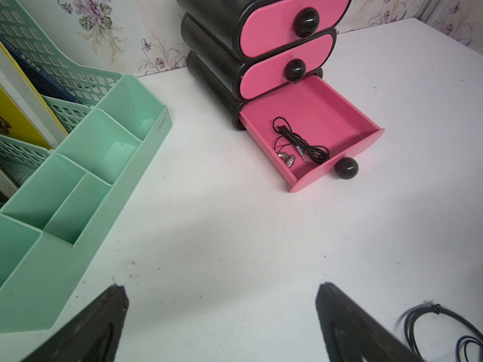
Prompt: Find the green organizer at 5,288 in the image. Is the drawer at 254,26 to the right or left of it?
Response: right

Prompt: Say the robot moves its gripper 4.3 inches forward in the direction it's pointing. Would the fingertips end up past where they'd be level with the green organizer at 5,288?
Response: yes

